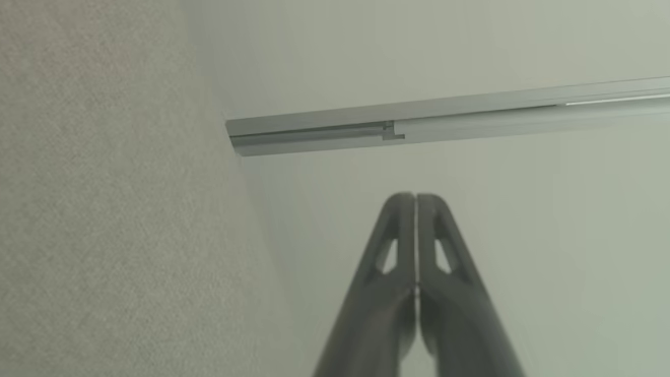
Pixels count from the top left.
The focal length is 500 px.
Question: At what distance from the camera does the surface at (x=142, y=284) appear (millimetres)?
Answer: ~283 millimetres

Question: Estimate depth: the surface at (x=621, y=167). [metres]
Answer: ~0.648 metres

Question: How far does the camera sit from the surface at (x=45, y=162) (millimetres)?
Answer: ~221 millimetres

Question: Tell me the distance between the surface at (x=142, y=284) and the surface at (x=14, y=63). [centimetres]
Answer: ~12.6 centimetres

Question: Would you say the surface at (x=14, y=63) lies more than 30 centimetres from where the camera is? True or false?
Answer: False

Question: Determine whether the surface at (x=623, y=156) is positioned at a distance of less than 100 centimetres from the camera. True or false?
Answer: True

